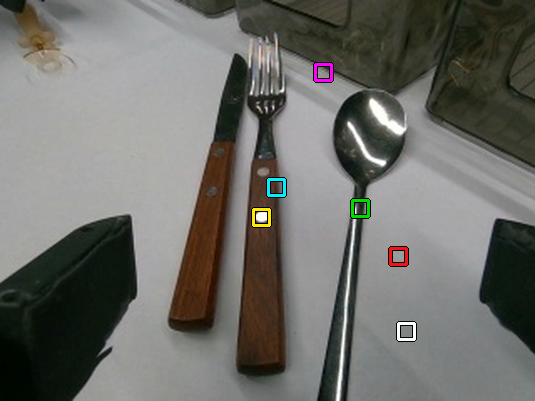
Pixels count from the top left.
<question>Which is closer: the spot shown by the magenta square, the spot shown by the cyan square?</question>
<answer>the spot shown by the cyan square</answer>
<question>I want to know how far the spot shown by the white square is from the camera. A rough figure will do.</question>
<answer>13cm</answer>
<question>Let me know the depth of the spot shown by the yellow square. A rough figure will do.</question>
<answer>15cm</answer>
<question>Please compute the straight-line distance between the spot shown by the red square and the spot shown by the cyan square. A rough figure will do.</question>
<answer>6cm</answer>
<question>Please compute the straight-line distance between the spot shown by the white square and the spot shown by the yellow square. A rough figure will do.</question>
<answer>7cm</answer>
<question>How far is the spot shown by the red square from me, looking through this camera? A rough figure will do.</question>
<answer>15cm</answer>
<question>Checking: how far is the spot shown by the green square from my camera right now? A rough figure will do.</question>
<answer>16cm</answer>
